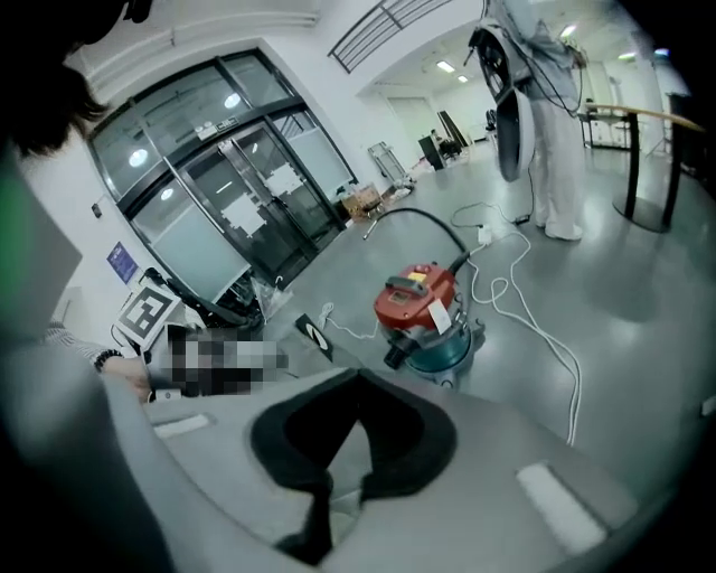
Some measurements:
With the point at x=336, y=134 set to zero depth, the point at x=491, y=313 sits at -6.2 feet.
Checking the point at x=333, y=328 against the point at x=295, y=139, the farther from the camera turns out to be the point at x=295, y=139.
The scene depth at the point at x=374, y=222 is 8.3 feet.
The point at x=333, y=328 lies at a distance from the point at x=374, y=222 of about 6.2 feet.
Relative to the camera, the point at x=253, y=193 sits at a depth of 7.0 feet.
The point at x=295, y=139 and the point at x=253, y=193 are 4.5 feet apart.
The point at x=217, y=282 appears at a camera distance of 6.6 feet.
